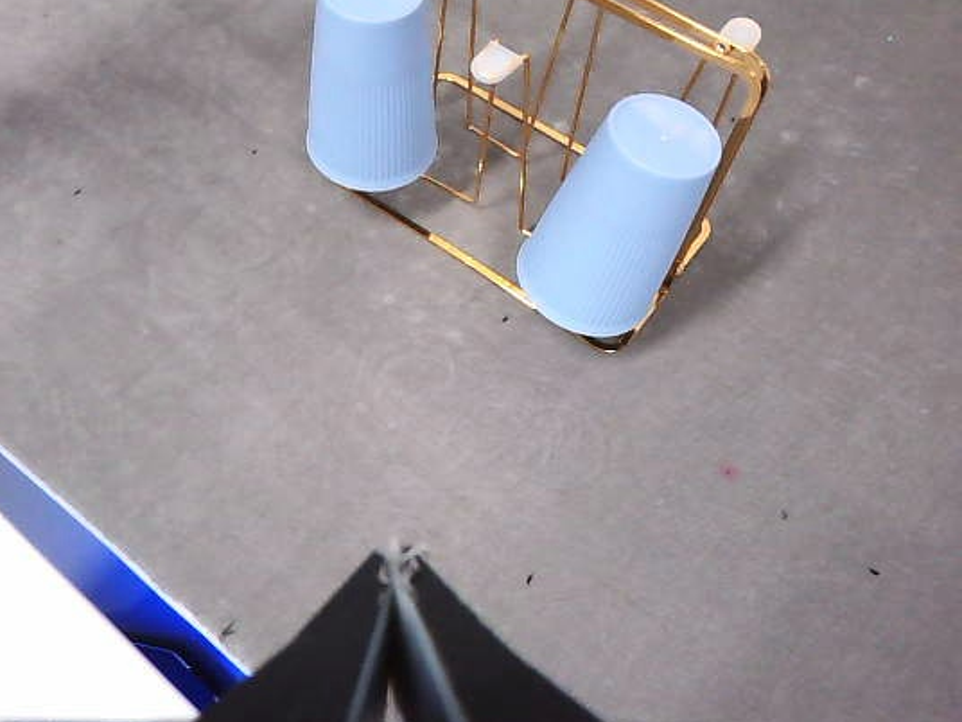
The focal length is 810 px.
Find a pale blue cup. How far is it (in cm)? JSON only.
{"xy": [374, 40], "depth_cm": 41.0}
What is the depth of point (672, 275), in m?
0.508
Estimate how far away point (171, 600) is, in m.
0.423
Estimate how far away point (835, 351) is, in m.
0.495
